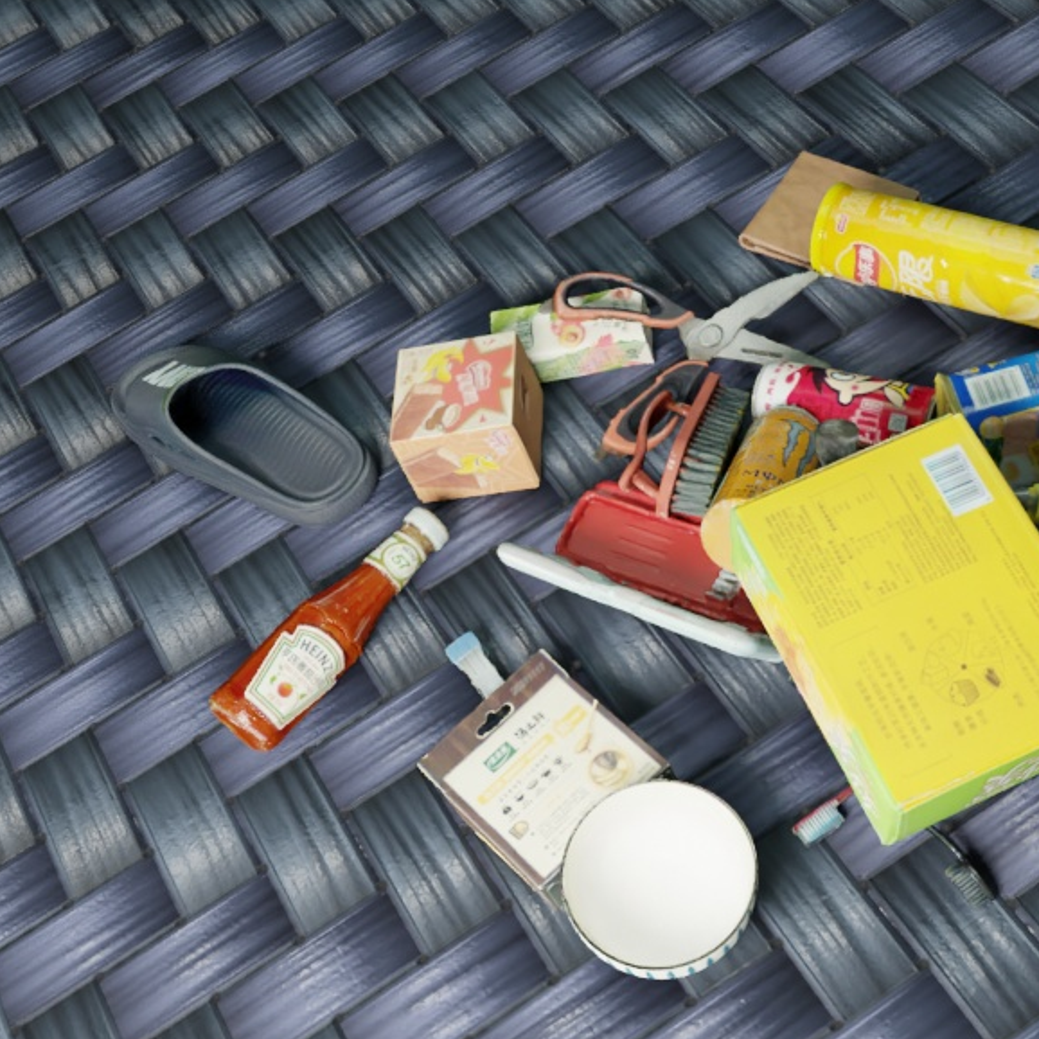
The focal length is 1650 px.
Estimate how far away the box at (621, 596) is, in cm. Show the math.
Edges: (497, 549), (779, 657)
True span parallel to the image plane ≈ 20.5 cm
Span in pixels = √((779 − 497)² + (657 − 549)²) = 302 px
Depth = focal length × true span ÷ span in pixels = 1650 × 20.5 ÷ 302 = 112.0 cm
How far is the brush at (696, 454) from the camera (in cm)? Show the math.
Edges: (712, 371), (653, 509)
True span parallel to the image plane ≈ 10.5 cm
Span in pixels = √((712 − 653)² + (509 − 371)²) = 150 px
Depth = focal length × true span ÷ span in pixels = 1650 × 10.5 ÷ 150 = 115.5 cm
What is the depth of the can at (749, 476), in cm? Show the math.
Edges: (808, 412), (702, 546)
True span parallel to the image plane ≈ 11.5 cm
Span in pixels = √((808 − 702)² + (546 − 412)²) = 171 px
Depth = focal length × true span ÷ span in pixels = 1650 × 11.5 ÷ 171 = 111.0 cm
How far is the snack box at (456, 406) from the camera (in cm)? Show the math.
Edges: (467, 337), (467, 498)
True span parallel to the image plane ≈ 12.0 cm
Span in pixels = 498 − 337 = 161 px
Depth = focal length × true span ÷ span in pixels = 1650 × 12.0 ÷ 161 = 123.0 cm
